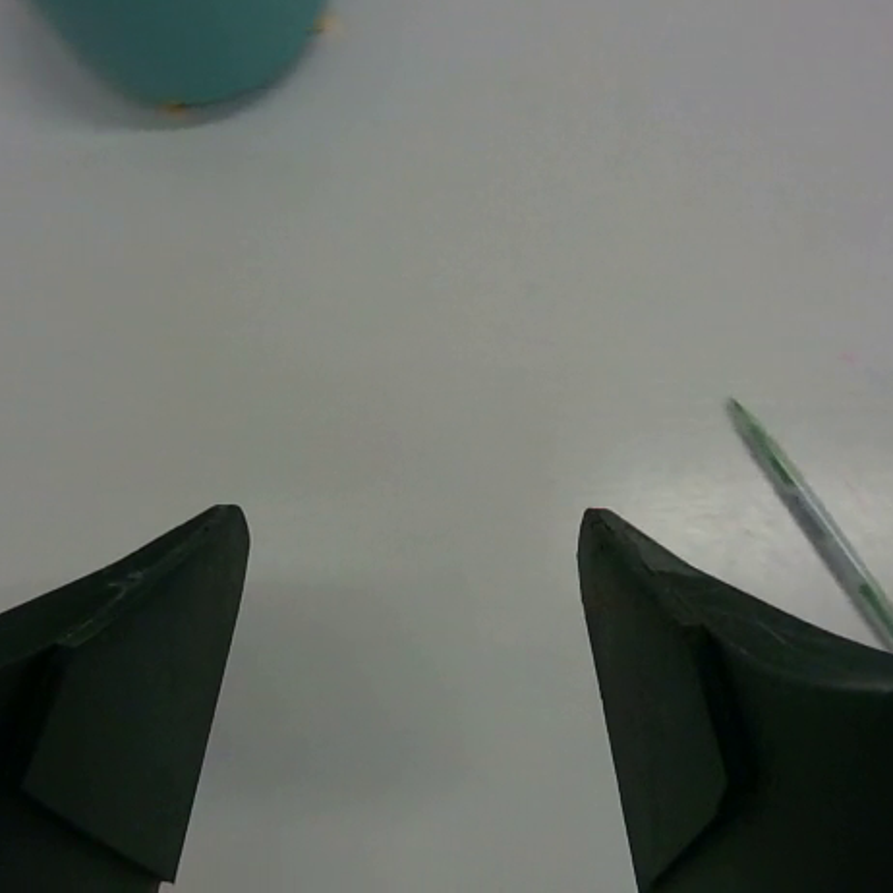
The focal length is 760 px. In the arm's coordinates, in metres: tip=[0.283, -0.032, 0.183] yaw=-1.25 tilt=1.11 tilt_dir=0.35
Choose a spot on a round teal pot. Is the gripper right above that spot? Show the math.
Round teal pot: pixel (176, 33)
Going straight down, the gripper lands at: (453, 570)
Gap right in the image: about -0.116 m
Gap up in the image: about 0.227 m
Image right, in the arm's axes = (cos(yaw), sin(yaw)) = (cos(-1.25), sin(-1.25)) = (0.315, -0.949)
Image up, in the arm's axes = (-sin(yaw), cos(yaw)) = (0.949, 0.315)
Move = gap right * image right + gap up * image up = -0.116 * (0.315, -0.949) + 0.227 * (0.949, 0.315) = (0.179, 0.182) m
Goal = tip + move = (0.283, -0.032) + (0.179, 0.182) = (0.462, 0.150) m
Distance to move = sqrt(0.179^2 + 0.182^2) = 0.255 m
Lined up (within 0.02 m)? 0.255 >= 0.02, so no
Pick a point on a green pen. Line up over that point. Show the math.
Green pen: pixel (839, 555)
Going straight down, the gripper lands at: (453, 570)
Gap right in the image: about 0.167 m
Gap up in the image: about 0.006 m
Image right, in the arm's axes = (cos(yaw), sin(yaw)) = (cos(-1.25), sin(-1.25)) = (0.315, -0.949)
Image up, in the arm's axes = (-sin(yaw), cos(yaw)) = (0.949, 0.315)
Move = gap right * image right + gap up * image up = 0.167 * (0.315, -0.949) + 0.006 * (0.949, 0.315) = (0.058, -0.157) m
Goal = tip + move = (0.283, -0.032) + (0.058, -0.157) = (0.341, -0.189) m
Distance to move = sqrt(0.058^2 + (-0.157)^2) = 0.167 m
Lined up already (within 0.02 m)? 0.167 >= 0.02, so no
